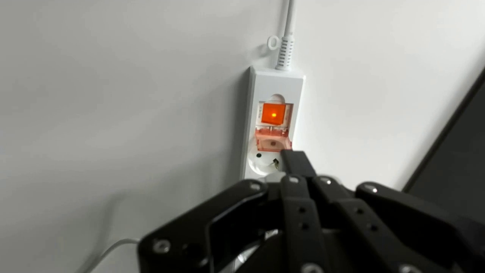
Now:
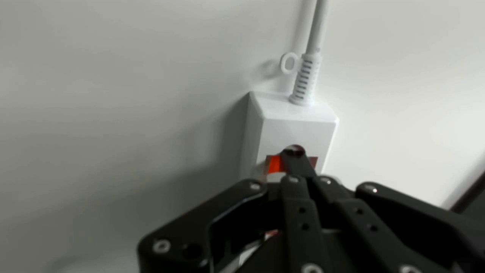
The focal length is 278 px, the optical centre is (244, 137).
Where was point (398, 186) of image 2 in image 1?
[369, 145]
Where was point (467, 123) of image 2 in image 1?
[416, 91]
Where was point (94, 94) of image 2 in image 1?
[150, 68]
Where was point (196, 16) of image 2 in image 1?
[214, 16]
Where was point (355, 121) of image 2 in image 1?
[328, 88]
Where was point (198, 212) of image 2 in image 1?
on the gripper
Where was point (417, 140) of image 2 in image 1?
[378, 104]
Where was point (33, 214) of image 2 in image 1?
[103, 156]
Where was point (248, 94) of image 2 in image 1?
[249, 67]
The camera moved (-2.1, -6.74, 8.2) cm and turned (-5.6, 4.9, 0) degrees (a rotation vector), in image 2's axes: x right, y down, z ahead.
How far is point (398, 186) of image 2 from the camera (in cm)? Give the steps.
Same point in image 1: (369, 145)
Lens distortion: small
Without the rotation = (369, 145) rotated by (5.6, -4.9, 0) degrees = (342, 118)
Shift in y = 118 - 186 = -68 px
Pixels from centre = 118 - 137 = -19 px
Depth = (focal length · move down - pixels from centre · move ahead) / shift = (278 · (-6.74) - (-19) · 8.2) / (-68) = (-1873.72 - (-155.8)) / (-68) = -1717.92 / (-68) = 25.3 cm
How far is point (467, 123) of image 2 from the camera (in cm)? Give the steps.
Same point in image 1: (416, 91)
Lens distortion: small
Without the rotation = (416, 91) rotated by (5.6, -4.9, 0) degrees = (388, 65)
Shift in x = 388 - 467 = -79 px
Pixels from centre = 388 - 244 = 144 px
Depth = (focal length · move right - pixels from centre · move ahead) / shift = (278 · (-2.1) - 144 · 8.2) / (-79) = (-583.8 - 1180.8) / (-79) = -1764.6 / (-79) = 22.3 cm
